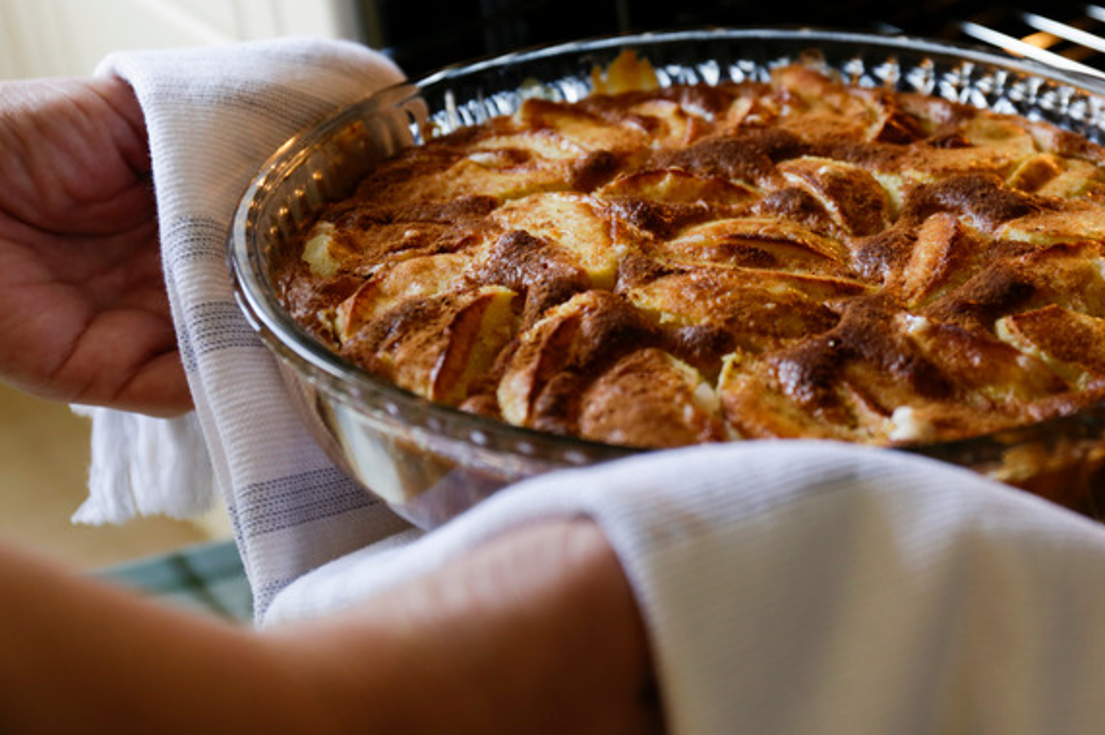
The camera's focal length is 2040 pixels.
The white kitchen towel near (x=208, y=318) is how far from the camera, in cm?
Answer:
Approximately 52.1 centimeters.
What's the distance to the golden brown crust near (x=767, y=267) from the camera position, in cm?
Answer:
Approximately 52.7 centimeters.
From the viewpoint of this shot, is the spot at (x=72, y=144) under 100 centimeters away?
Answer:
Yes.
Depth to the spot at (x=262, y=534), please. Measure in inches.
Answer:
Approximately 20.2 inches.
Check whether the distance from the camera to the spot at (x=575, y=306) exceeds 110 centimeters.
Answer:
No.
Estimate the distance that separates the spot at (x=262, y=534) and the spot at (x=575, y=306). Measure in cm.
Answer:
Approximately 9.9 centimeters.
